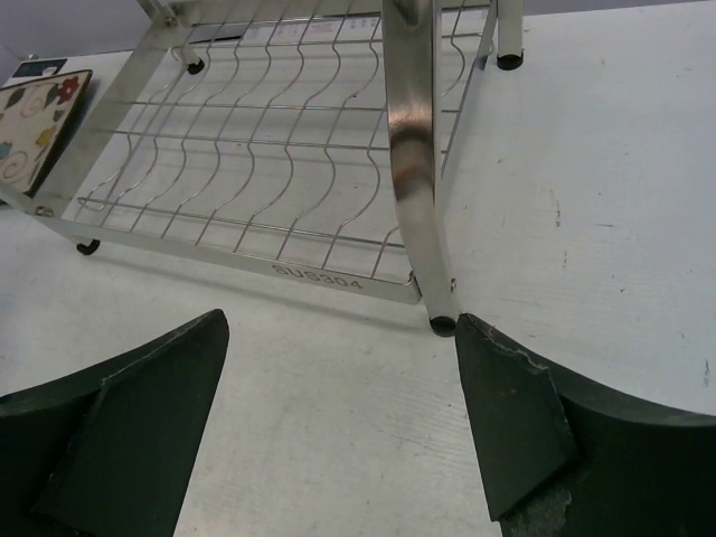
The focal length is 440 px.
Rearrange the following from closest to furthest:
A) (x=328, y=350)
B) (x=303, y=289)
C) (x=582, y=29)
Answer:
(x=328, y=350) < (x=303, y=289) < (x=582, y=29)

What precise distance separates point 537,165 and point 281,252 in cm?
21.9

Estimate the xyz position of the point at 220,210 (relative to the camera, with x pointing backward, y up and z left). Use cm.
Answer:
(-41.9, 6.1, 13.2)

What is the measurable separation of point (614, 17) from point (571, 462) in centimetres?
45.4

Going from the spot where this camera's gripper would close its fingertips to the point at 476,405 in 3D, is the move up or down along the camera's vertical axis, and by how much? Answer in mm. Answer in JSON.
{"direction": "down", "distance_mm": 20}

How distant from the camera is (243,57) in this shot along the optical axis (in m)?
0.521

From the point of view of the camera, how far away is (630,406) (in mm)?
73

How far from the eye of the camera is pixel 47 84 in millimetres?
617

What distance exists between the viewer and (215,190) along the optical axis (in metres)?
0.433

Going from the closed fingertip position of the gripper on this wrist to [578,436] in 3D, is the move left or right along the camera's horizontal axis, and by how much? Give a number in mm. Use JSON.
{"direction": "right", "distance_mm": 40}

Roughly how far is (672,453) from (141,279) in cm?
43.4

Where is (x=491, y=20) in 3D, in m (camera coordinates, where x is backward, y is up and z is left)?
(-0.353, 0.207, -0.108)

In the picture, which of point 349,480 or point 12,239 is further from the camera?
point 12,239

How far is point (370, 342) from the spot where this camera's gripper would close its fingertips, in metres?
0.171

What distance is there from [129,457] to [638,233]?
0.322m

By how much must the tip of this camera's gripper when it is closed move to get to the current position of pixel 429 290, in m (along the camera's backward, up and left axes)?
(-0.102, 0.008, -0.047)

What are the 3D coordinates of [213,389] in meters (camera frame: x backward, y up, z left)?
(-0.138, -0.036, 0.046)

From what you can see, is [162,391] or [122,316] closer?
[162,391]

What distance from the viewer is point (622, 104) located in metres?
0.345

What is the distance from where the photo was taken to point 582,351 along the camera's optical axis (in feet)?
0.897

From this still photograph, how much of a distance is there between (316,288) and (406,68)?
0.223m

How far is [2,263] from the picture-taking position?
48.2cm

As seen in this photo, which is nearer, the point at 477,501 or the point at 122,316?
the point at 477,501

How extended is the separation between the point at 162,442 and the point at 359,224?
280mm

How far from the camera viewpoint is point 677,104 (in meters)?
0.331

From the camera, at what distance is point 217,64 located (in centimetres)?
52.9

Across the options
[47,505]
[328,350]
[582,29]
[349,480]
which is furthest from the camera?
[582,29]
